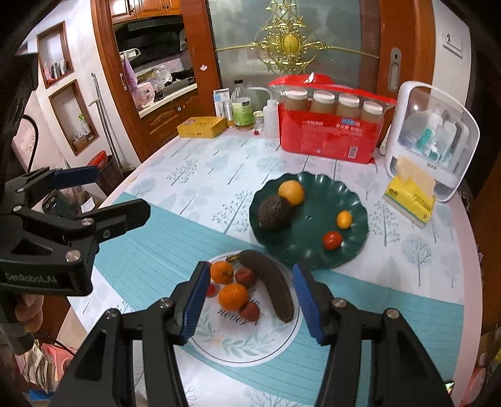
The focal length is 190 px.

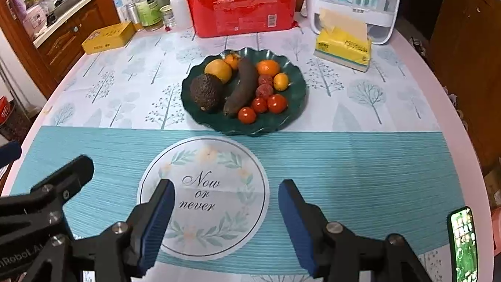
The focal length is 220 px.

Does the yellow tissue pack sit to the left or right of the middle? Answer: Left.
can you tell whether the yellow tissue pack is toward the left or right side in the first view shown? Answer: Right.
